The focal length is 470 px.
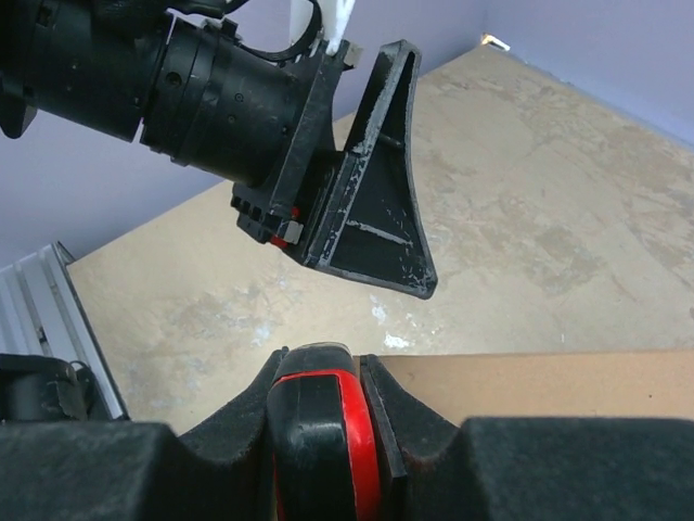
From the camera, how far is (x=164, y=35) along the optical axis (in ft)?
0.57

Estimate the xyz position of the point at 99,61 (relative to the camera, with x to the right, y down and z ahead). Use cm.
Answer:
(-8.9, -7.1, 16.6)

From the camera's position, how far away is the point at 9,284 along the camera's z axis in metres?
0.54

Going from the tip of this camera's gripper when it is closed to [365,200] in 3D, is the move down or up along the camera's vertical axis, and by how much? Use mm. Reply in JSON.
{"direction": "up", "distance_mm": 55}

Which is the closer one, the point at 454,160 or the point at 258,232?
the point at 258,232

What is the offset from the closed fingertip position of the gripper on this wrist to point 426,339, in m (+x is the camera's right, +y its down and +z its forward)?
(0.084, 0.050, 0.319)

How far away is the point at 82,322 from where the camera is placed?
509 millimetres

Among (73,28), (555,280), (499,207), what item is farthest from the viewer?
(499,207)

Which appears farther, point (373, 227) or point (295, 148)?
point (373, 227)

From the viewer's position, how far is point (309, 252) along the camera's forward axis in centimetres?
19.3

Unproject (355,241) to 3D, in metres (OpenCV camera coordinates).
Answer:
(0.003, -0.008, 0.213)

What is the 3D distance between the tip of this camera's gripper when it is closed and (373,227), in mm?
83

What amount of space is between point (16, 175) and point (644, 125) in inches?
30.08

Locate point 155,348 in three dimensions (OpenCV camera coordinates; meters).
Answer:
(-0.201, 0.093, 0.485)

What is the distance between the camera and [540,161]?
601 mm

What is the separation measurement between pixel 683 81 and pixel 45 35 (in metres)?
0.70

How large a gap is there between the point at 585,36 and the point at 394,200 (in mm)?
614

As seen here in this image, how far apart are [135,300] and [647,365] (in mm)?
485

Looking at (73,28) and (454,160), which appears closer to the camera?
(73,28)

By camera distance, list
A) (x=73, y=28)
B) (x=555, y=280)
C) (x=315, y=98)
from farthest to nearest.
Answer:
(x=555, y=280) > (x=315, y=98) > (x=73, y=28)

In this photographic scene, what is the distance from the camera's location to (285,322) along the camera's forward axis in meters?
0.49

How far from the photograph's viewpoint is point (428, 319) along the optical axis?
18.92 inches

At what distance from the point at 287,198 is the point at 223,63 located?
0.06m

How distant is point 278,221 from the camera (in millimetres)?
199

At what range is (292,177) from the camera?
0.20 meters

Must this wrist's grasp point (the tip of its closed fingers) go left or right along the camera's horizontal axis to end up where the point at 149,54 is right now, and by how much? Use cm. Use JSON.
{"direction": "left", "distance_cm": 6.7}

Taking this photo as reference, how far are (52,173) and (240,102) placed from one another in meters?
0.44
